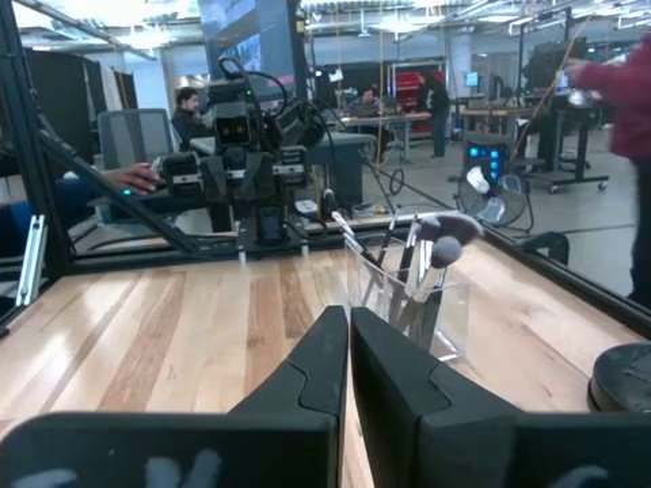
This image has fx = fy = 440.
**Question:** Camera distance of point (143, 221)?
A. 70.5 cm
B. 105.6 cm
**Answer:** A

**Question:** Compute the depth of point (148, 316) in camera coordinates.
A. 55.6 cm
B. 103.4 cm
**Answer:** A

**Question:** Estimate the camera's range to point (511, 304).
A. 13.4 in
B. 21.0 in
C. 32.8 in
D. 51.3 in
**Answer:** B

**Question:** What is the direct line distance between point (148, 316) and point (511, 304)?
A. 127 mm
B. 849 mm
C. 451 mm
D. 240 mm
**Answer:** C

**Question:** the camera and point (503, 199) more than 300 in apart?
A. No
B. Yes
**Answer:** A

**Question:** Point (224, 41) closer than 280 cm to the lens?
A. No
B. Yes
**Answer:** B

